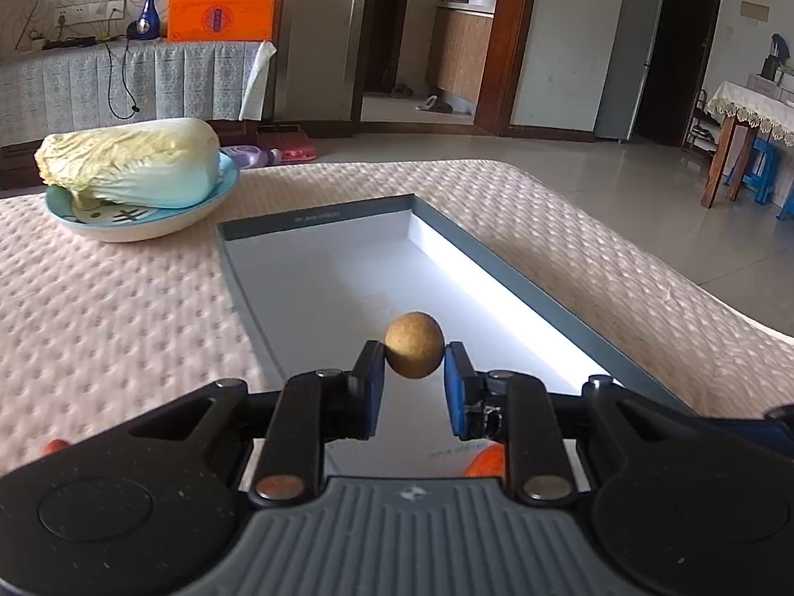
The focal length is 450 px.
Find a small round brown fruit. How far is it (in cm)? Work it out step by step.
Pixel: (413, 346)
Edges: (409, 312), (420, 379)
Size in the image = √((420 − 409)² + (379 − 312)²) = 68 px
Actual size ≈ 2.3 cm
Distance = focal length × actual size / size in the image = 450 × 2.3 / 68 = 15.2 cm
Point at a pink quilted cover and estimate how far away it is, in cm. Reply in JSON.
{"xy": [83, 322], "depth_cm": 24.8}
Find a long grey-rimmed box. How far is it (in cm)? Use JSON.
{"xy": [320, 217], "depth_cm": 35.5}
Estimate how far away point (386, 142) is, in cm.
236.3
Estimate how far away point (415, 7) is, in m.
3.239
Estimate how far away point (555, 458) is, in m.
0.066
